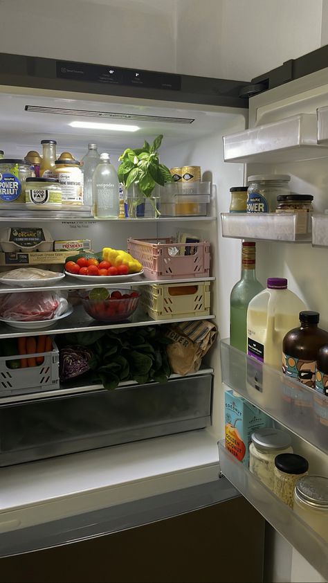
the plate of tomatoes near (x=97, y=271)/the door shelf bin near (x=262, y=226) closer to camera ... the door shelf bin
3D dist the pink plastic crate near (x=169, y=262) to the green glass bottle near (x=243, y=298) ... 0.38 meters
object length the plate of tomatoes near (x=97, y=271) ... 0.23 meters
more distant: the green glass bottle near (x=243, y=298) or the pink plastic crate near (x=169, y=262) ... the pink plastic crate
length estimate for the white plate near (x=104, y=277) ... 0.22 meters
